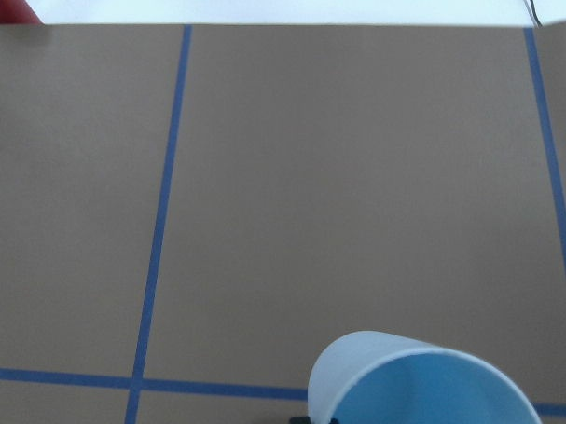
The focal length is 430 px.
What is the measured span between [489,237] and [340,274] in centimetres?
14.7

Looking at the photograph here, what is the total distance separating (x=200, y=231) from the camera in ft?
1.40

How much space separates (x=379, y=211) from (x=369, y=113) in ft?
0.36

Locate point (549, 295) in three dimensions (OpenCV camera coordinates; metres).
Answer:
(0.244, 0.077, 0.395)

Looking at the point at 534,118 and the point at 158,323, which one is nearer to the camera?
the point at 158,323

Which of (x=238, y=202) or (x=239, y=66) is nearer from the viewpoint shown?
(x=238, y=202)

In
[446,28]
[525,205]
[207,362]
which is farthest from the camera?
[446,28]

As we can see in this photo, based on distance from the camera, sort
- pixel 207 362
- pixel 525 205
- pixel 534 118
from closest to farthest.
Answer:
pixel 207 362, pixel 525 205, pixel 534 118

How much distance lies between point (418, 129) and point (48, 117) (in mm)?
398

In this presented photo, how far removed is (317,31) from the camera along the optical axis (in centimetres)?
49.2

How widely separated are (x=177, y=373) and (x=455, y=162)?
1.100ft

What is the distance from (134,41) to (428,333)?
1.451 feet

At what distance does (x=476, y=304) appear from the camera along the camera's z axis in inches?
15.58

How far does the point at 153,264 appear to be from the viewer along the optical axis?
1.373 feet

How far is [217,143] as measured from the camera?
17.94 inches

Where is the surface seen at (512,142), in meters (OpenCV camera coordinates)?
(0.235, -0.072, 0.443)

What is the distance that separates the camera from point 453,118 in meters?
0.45

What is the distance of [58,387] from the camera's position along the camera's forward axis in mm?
387

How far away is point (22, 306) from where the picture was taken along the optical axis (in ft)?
1.35

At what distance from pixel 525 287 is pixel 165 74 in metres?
0.43

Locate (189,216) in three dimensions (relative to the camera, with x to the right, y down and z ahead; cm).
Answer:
(-9.3, 0.5, 43.2)

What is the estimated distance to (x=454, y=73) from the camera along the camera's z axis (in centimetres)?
47.0

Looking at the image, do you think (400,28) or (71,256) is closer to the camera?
(71,256)
